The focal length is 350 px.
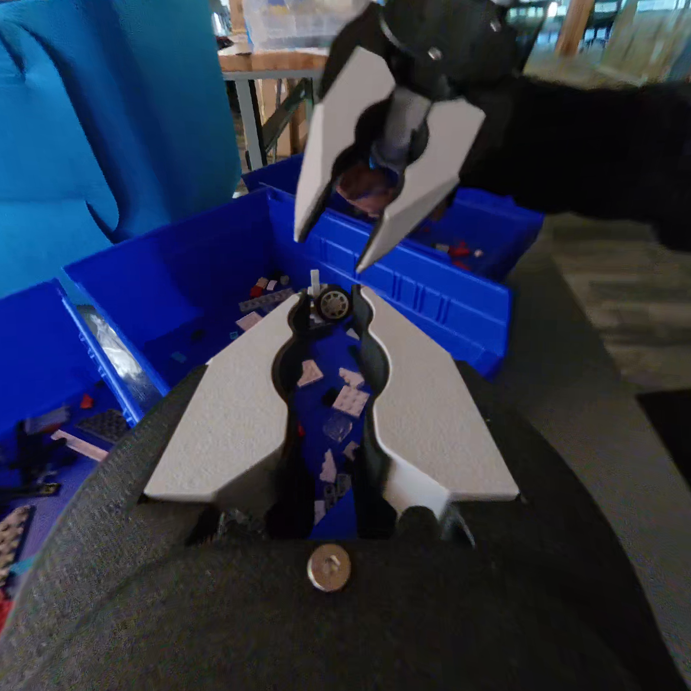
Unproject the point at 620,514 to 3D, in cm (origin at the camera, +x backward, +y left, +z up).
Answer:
(-24.4, -17.8, -11.0)

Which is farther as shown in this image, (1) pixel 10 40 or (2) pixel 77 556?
(1) pixel 10 40

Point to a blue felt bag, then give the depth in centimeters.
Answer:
(92,96), 23.8 centimeters

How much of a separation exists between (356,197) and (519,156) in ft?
0.50

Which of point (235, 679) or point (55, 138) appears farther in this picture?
point (55, 138)

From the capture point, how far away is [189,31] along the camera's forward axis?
35.4 centimetres

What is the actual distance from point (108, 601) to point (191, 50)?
19.27 inches

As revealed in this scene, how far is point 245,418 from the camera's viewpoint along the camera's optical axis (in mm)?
78

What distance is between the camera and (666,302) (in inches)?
62.84

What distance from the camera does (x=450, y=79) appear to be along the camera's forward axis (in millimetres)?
168

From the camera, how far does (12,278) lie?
12.91 inches

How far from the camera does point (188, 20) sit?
1.155 ft

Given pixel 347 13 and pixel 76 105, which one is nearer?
pixel 76 105

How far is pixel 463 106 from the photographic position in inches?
6.62

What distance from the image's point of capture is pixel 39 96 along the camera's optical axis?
0.23 m

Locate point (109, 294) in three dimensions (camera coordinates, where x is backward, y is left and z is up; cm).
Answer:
(-30.3, 21.5, 4.7)

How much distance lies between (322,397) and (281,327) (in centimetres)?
19.9

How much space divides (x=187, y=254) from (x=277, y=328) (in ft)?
0.93
